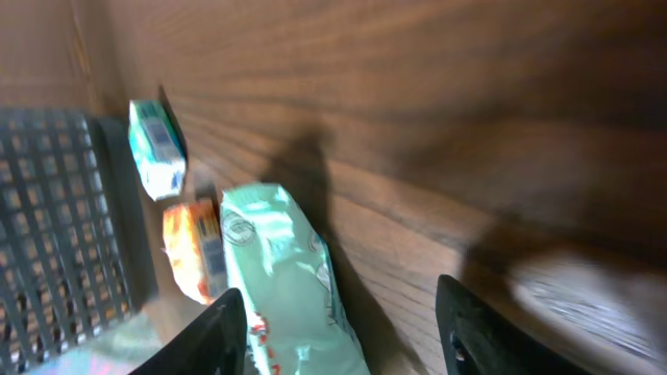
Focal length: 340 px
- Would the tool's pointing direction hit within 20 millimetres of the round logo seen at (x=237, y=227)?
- no
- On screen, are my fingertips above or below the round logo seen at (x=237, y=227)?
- below
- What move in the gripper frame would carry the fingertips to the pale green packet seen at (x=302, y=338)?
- left: 10 millimetres, down: 29 millimetres, forward: 16 millimetres
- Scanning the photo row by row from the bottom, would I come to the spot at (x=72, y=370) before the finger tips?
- yes
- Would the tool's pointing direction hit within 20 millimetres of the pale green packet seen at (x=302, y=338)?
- no
